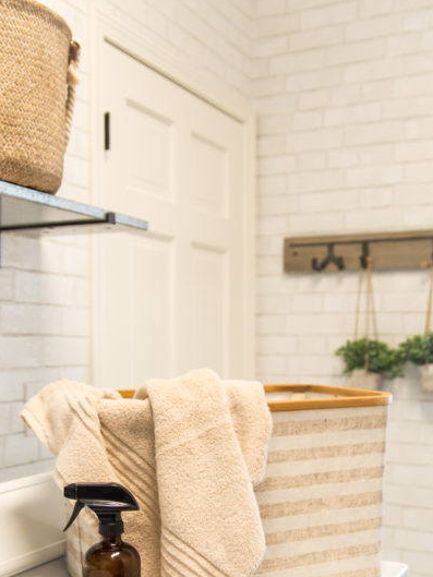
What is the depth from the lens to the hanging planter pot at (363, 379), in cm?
258.8
